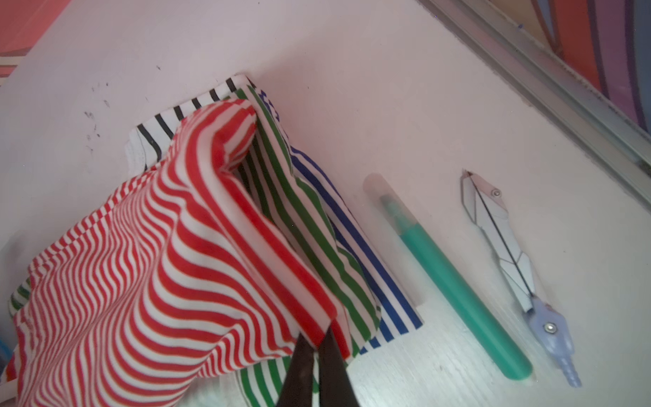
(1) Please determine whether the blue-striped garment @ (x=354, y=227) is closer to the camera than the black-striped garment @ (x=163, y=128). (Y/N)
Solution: Y.
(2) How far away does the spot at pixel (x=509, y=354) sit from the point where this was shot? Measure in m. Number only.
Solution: 0.138
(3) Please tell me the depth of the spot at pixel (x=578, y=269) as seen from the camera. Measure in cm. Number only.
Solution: 14.5
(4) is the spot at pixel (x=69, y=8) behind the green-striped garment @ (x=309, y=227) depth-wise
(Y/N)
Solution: Y.
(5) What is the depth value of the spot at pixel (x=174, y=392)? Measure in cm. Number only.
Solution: 13.9
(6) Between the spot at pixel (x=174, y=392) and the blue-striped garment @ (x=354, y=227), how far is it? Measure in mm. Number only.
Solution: 145
